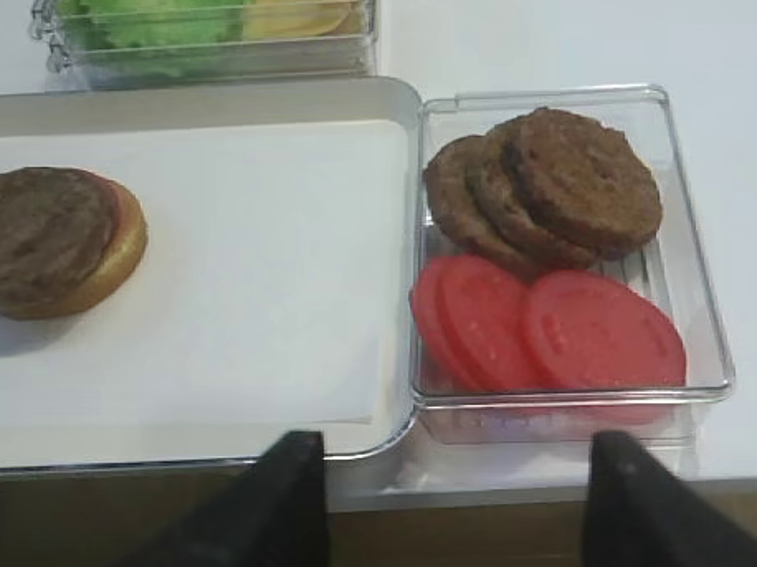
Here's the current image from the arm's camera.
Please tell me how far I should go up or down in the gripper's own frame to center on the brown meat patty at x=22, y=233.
39 mm down.
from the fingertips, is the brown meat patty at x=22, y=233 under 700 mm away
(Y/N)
Y.
